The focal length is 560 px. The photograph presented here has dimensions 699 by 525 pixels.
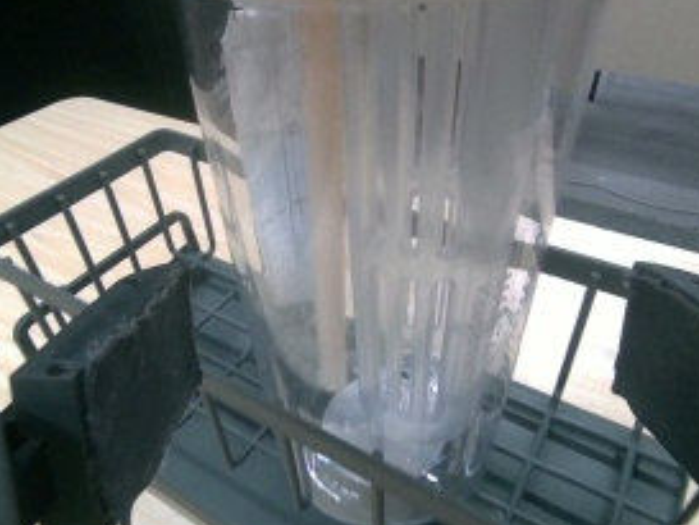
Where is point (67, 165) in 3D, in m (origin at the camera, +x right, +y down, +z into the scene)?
(-0.221, -0.077, 0.436)

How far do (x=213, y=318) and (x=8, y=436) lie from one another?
0.19 metres

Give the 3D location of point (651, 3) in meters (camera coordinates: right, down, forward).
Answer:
(0.779, -0.667, 1.404)

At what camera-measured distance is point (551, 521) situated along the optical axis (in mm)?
177

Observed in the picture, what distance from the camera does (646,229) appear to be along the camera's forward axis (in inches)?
54.61

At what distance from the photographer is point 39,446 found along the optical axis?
6.5cm

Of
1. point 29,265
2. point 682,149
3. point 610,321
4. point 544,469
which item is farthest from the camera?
point 682,149

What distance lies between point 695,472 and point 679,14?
1.65 m

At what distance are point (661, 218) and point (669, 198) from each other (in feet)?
0.38

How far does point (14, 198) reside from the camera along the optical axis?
1.316 ft

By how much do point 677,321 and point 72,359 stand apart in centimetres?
8.2

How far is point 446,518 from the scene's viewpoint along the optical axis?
11.2 centimetres

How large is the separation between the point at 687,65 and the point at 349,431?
1.64 meters

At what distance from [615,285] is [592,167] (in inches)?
63.59

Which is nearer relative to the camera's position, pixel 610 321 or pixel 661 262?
pixel 610 321

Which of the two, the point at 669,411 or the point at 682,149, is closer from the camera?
the point at 669,411

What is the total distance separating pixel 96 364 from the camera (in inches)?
2.62

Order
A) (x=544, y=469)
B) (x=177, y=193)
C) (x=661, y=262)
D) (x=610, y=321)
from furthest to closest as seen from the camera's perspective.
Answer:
(x=177, y=193) → (x=661, y=262) → (x=610, y=321) → (x=544, y=469)

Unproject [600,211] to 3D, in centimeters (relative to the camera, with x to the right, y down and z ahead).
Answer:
(66.2, -13.5, 145.5)

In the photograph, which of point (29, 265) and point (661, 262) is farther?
point (661, 262)

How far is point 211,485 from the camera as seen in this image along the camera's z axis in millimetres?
209

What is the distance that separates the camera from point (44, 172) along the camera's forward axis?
16.85 inches

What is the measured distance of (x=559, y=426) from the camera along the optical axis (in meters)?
0.19
